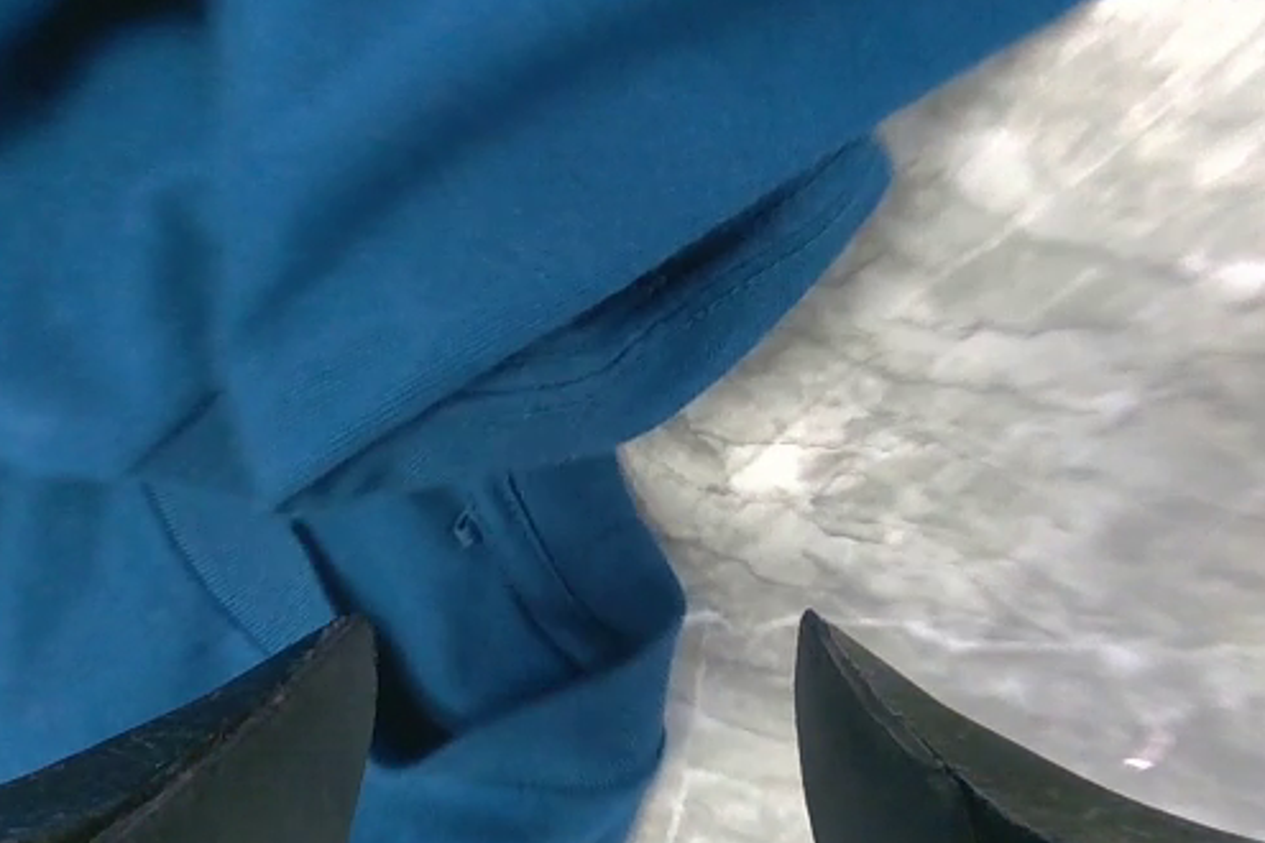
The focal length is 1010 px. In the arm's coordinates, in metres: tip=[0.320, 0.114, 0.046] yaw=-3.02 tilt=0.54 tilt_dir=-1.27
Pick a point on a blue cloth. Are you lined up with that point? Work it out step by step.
Blue cloth: pixel (292, 254)
Spot straight below the gripper: (600, 582)
Gap right in the image: about -0.028 m
Gap up in the image: about 0.058 m
Image right, in the arm's axes = (cos(yaw), sin(yaw)) = (cos(-3.02), sin(-3.02)) = (-0.993, -0.121)
Image up, in the arm's axes = (-sin(yaw), cos(yaw)) = (0.121, -0.993)
Move = gap right * image right + gap up * image up = -0.028 * (-0.993, -0.121) + 0.058 * (0.121, -0.993) = (0.035, -0.054) m
Goal = tip + move = (0.320, 0.114) + (0.035, -0.054) = (0.355, 0.060) m
Distance to move = sqrt(0.035^2 + (-0.054)^2) = 0.064 m
Lined up (within 0.02 m)? 0.064 >= 0.02, so no
